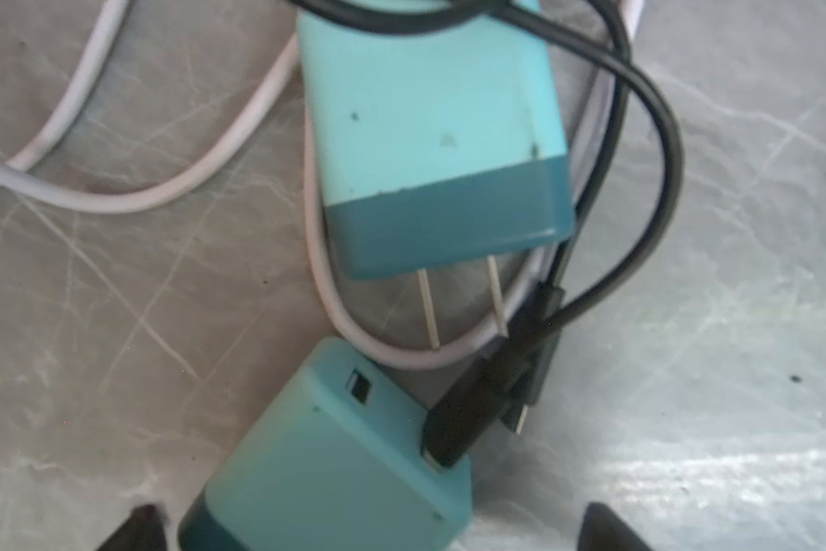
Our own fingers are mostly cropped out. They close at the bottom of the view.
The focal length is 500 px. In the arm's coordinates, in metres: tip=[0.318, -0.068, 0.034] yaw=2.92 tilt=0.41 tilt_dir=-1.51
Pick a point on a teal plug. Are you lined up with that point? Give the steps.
Teal plug: at (334, 528)
Going straight down, the gripper lands at: (377, 530)
Offset right in the image ≈ -0.007 m
Offset up in the image ≈ 0.004 m
Image right, in the arm's axes = (cos(yaw), sin(yaw)) = (cos(2.92), sin(2.92)) = (-0.976, 0.220)
Image up, in the arm's axes = (-sin(yaw), cos(yaw)) = (-0.220, -0.976)
Move = offset right × image right + offset up × image up = -0.007 × (-0.976, 0.220) + 0.004 × (-0.220, -0.976) = (0.006, -0.005) m
Target = tip + move = (0.318, -0.068) + (0.006, -0.005) = (0.324, -0.073) m
Distance to move = √(0.006² + (-0.005)²) = 0.008 m
Lined up (within 0.02 m)? 0.008 < 0.02, so yes
